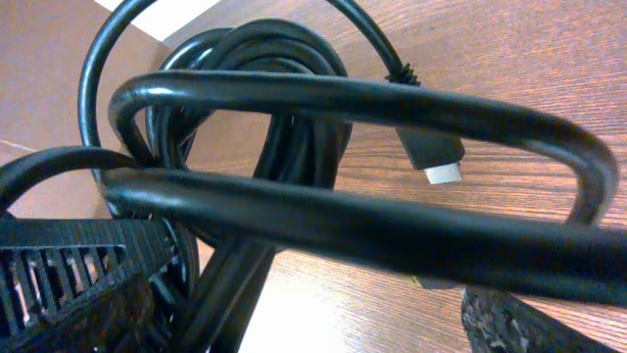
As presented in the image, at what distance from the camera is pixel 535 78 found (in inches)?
8.84

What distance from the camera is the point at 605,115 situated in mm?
192

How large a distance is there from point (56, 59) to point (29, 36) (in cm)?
6.0

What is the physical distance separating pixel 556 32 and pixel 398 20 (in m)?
0.149

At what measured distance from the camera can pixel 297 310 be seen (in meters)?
0.295

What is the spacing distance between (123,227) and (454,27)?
11.84 inches

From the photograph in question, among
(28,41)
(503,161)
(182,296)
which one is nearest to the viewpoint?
(182,296)

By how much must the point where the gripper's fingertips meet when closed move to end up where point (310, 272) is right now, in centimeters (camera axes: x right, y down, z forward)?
(0.0, 5.6, 20.5)

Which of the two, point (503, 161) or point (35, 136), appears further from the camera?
point (35, 136)

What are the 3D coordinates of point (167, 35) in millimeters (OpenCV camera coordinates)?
(-404, -394, 889)

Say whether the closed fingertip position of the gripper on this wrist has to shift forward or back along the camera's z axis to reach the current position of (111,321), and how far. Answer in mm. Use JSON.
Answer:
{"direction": "back", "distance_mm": 20}

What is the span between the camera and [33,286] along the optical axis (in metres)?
0.098

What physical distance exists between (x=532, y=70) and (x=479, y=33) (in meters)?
0.060

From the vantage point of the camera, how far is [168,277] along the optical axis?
115mm

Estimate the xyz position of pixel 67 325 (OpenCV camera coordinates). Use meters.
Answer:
(-0.048, 0.030, 0.063)

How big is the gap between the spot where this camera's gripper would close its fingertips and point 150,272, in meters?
0.058

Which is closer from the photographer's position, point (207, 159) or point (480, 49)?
point (480, 49)

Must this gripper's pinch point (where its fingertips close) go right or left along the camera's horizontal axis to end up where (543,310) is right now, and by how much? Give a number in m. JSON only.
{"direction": "right", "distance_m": 0.134}

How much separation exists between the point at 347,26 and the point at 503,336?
377 millimetres

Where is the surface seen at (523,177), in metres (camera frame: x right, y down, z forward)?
(0.141, 0.001, 0.210)

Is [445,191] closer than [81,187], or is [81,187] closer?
[445,191]

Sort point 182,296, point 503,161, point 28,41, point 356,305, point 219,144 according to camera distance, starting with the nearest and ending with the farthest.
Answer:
point 182,296 → point 503,161 → point 356,305 → point 219,144 → point 28,41

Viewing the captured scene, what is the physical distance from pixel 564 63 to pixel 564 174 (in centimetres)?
8.0

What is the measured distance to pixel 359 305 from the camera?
0.844 ft

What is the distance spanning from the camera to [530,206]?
0.663ft

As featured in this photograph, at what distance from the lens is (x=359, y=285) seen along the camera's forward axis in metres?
0.263

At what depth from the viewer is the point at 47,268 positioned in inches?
3.94
